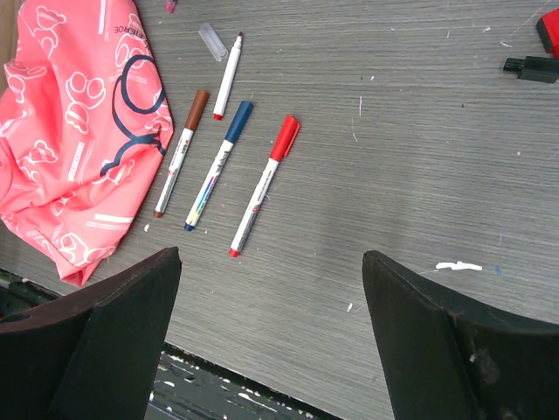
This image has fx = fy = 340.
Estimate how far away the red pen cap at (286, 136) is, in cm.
30.3
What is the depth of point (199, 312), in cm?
35.3
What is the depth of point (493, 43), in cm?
25.2
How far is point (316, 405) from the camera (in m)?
0.302
